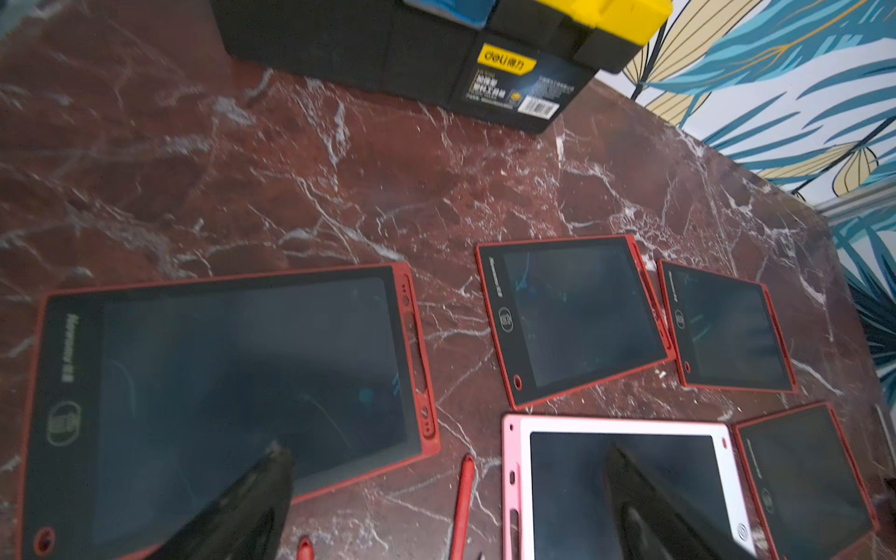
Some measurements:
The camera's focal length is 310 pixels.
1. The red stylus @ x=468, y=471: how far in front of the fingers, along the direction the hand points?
8.8cm
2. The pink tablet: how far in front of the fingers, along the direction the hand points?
11.6cm
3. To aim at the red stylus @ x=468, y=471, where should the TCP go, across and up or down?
right 1.6cm; down 14.2cm
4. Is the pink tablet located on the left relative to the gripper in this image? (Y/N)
N
